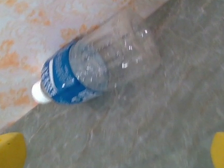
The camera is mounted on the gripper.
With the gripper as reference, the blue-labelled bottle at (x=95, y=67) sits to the left.
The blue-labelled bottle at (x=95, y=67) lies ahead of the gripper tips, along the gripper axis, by 12 cm.
